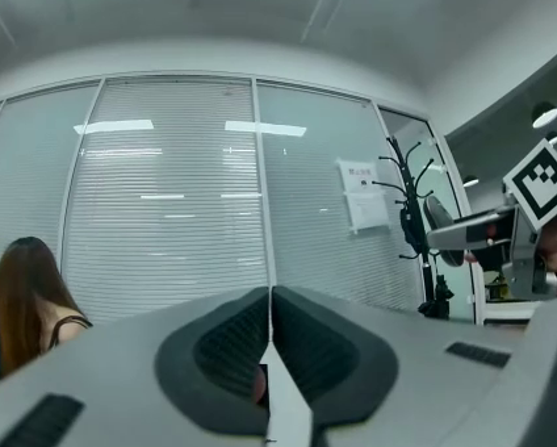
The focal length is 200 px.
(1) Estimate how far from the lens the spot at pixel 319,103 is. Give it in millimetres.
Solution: ~1272 mm
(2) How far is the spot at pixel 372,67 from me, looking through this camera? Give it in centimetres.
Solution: ~158.7 cm
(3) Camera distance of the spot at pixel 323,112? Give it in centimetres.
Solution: ~126.4 cm
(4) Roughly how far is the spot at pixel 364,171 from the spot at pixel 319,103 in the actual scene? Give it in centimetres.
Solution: ~59.8 cm
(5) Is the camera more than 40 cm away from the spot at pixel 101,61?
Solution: Yep
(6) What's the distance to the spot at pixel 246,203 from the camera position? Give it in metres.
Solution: ~1.001 m
